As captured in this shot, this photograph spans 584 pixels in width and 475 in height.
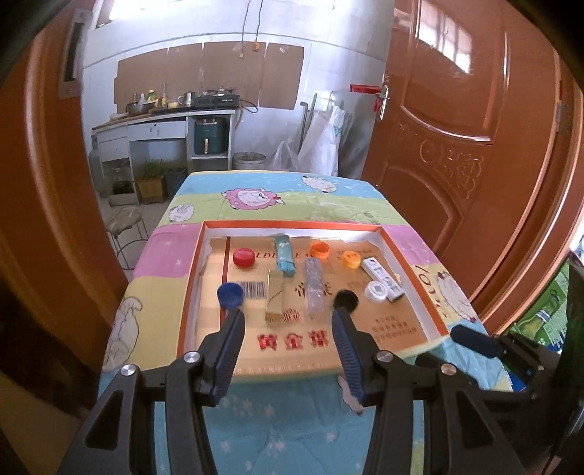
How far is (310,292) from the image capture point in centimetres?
25.1

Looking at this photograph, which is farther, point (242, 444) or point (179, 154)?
point (179, 154)

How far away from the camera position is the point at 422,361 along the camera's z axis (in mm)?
132

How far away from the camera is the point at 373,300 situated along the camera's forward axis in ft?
0.897

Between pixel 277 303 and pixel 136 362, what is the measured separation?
0.169 metres

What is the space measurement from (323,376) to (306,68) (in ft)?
7.251

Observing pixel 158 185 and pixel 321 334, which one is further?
pixel 158 185

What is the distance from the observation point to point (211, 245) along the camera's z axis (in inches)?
12.69

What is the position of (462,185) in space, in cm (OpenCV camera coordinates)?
(52.8, -21.3, 51.3)

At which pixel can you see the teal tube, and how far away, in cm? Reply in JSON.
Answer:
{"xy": [284, 255], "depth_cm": 30.4}

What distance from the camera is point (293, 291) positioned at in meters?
0.273

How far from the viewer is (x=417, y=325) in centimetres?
25.6

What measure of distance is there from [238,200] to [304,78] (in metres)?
1.867

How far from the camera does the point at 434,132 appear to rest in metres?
0.579

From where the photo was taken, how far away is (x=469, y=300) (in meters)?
0.519

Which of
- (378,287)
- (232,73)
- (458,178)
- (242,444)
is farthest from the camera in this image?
(232,73)

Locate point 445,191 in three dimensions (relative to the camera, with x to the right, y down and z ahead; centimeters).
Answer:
(51.0, -21.1, 58.7)

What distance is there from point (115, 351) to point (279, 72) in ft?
7.064
